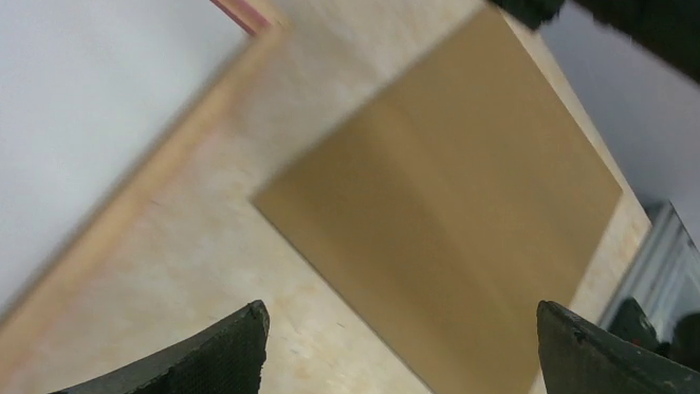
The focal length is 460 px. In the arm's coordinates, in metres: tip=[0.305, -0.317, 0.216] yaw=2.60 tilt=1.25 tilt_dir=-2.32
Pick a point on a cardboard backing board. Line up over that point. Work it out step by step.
Cardboard backing board: pixel (443, 207)
Spot straight below the gripper: (246, 360)
Error right in the image ≈ 0.167 m
Error up in the image ≈ 0.153 m
Image right, in the arm's axes = (cos(yaw), sin(yaw)) = (cos(2.60), sin(2.60)) = (-0.857, 0.516)
Image up, in the arm's axes = (-sin(yaw), cos(yaw)) = (-0.516, -0.857)
Move = error right · image right + error up · image up = 0.167 · (-0.857, 0.516) + 0.153 · (-0.516, -0.857) = (-0.222, -0.045) m
Goal = tip + move = (0.305, -0.317) + (-0.222, -0.045) = (0.083, -0.362) m
Length of the move = √((-0.222)² + (-0.045)²) = 0.227 m
Lined up before moving (within 0.02 m)? 0.227 ≥ 0.02, so no
